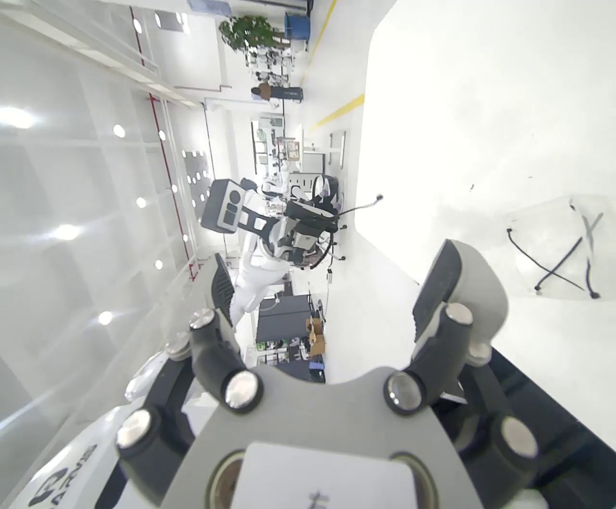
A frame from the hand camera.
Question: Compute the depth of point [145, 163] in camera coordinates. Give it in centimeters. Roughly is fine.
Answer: 548 centimeters

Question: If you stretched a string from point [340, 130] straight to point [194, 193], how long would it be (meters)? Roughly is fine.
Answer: 5.85 meters

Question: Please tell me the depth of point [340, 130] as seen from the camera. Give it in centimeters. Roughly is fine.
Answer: 305 centimeters

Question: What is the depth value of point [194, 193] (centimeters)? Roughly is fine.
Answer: 688 centimeters

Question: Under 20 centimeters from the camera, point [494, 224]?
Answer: No

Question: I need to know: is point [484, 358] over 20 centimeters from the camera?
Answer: No

